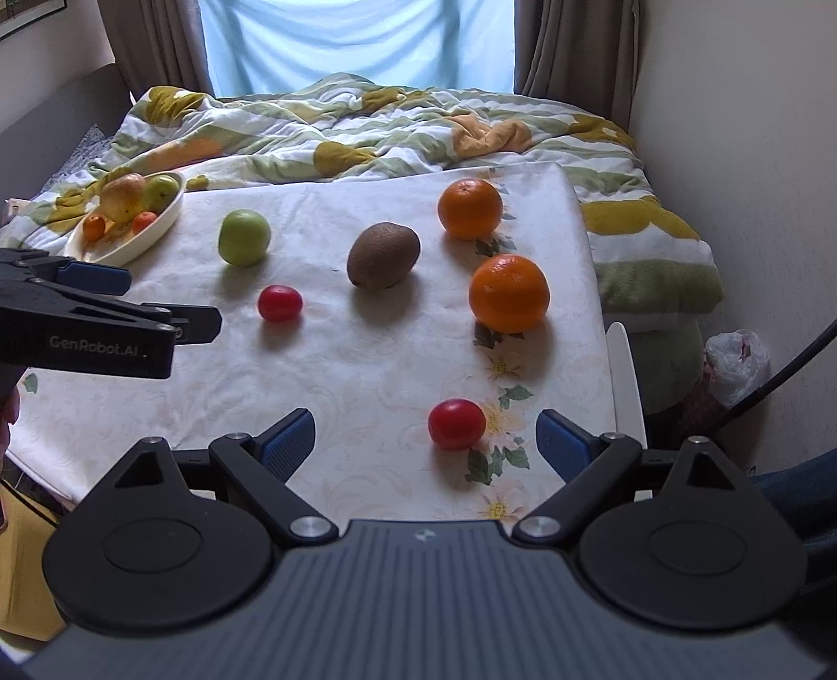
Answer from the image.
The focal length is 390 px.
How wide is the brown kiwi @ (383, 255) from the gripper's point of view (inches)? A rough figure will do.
2 in.
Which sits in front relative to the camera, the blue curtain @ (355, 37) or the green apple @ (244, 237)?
The green apple.
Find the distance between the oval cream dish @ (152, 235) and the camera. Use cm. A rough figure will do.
35 cm.
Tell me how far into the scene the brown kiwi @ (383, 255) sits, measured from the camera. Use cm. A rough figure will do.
28 cm.
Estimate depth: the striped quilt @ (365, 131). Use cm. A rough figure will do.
94 cm.
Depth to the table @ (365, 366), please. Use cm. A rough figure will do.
26 cm.
